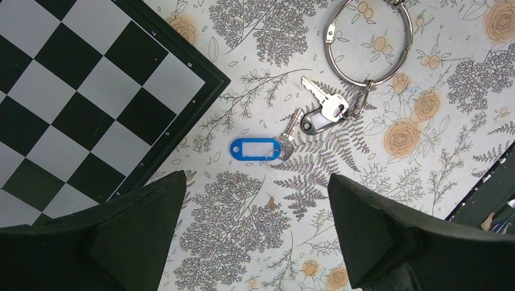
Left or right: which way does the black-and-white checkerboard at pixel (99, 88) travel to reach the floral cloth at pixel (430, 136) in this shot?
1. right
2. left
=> 1. right
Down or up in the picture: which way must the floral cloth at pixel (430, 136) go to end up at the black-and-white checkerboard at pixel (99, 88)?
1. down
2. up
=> 2. up
